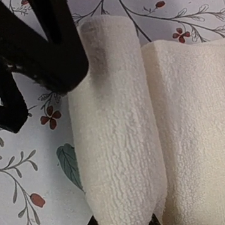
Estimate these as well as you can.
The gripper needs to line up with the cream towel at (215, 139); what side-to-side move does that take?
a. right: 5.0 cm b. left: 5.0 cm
a. right: 5.0 cm
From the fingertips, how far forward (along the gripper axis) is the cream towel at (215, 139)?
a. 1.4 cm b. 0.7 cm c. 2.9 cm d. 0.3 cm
c. 2.9 cm
